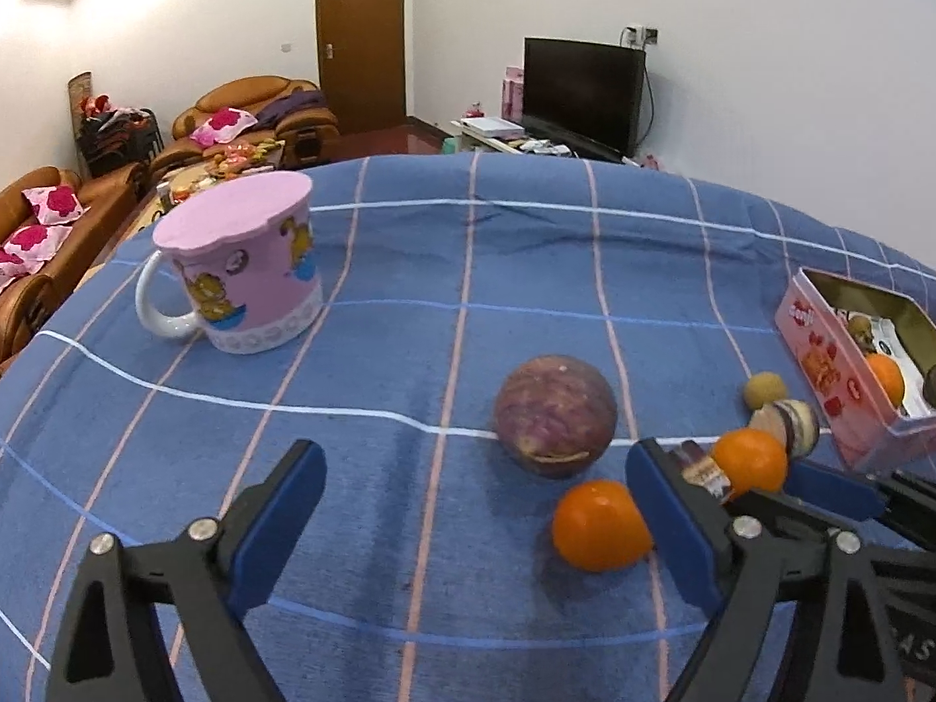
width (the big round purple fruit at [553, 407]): 1.8 in
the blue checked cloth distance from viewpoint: 4.6 in
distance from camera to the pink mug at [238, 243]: 6.8 in
